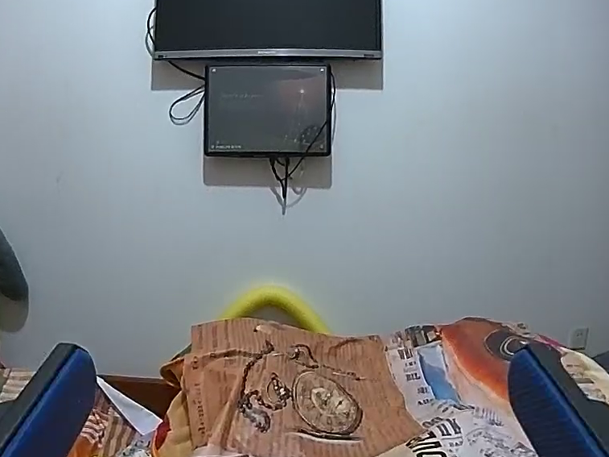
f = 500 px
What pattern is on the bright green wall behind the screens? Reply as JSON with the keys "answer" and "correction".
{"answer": null, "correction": "The wall is not bright green; it is a plain, pale whitish colour."}

Need depth of the smaller screen near (267,110) from the camera. Roughly is fine. Write numbers in words.
One hundred fifty-one centimetres.

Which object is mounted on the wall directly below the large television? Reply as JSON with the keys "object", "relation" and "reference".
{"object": "smaller screen", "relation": "below", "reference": "large television"}

Would a 17 centimetres slot accommodate the smaller screen near (267,110) widthwise?
Nope.

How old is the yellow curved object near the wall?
Can't tell from the photo.

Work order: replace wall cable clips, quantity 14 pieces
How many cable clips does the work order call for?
The work order calls for 14 pieces.

